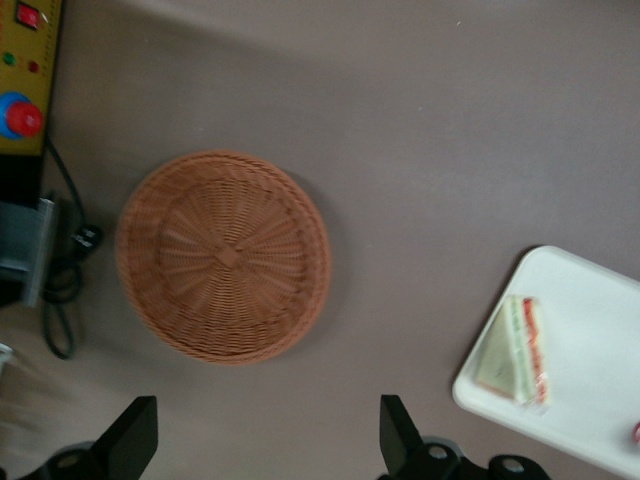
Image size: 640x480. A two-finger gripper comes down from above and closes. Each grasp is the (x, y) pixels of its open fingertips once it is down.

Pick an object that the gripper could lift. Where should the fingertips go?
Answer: [[499, 365], [548, 356]]

